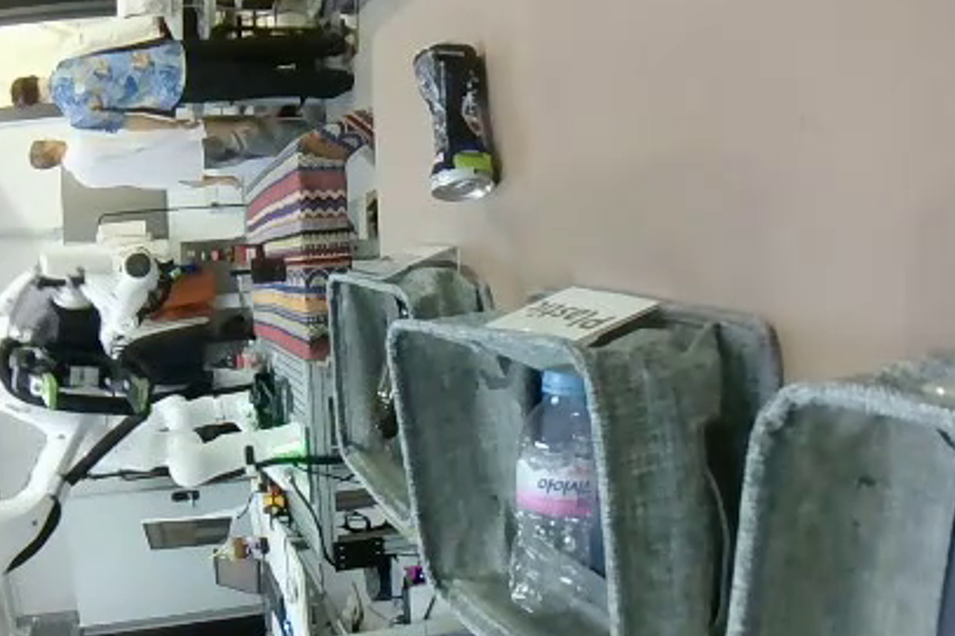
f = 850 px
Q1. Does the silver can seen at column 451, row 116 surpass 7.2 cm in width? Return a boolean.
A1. False

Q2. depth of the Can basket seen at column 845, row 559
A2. 32.0 cm

